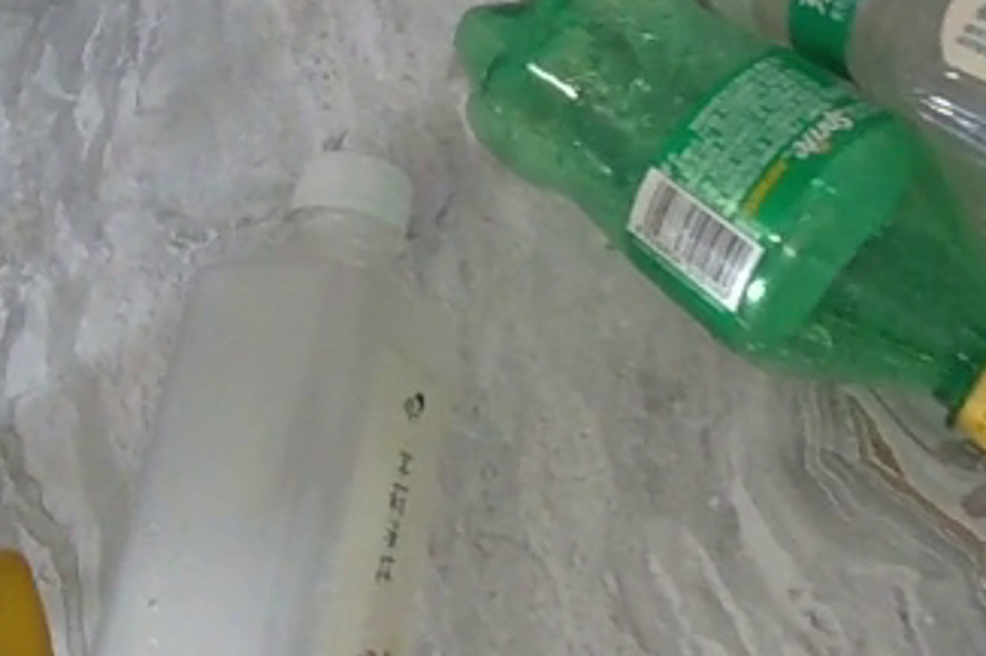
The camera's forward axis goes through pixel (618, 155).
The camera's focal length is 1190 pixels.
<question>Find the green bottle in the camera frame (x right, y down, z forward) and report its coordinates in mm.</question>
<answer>36, 13, 233</answer>
